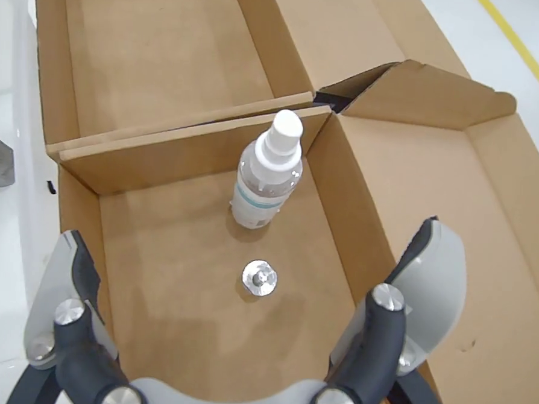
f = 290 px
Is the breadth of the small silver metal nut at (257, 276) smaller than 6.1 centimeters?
yes

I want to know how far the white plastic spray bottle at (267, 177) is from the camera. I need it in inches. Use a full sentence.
The white plastic spray bottle at (267, 177) sits 6.5 inches from the camera.

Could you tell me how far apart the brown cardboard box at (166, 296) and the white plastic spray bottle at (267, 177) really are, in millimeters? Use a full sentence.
The estimated distance from the white plastic spray bottle at (267, 177) to the brown cardboard box at (166, 296) is 144 millimeters.

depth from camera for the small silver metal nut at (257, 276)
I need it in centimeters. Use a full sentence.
The camera is separated from the small silver metal nut at (257, 276) by 24.9 centimeters.

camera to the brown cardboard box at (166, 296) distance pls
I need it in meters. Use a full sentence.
The camera sees the brown cardboard box at (166, 296) at a depth of 0.243 meters.

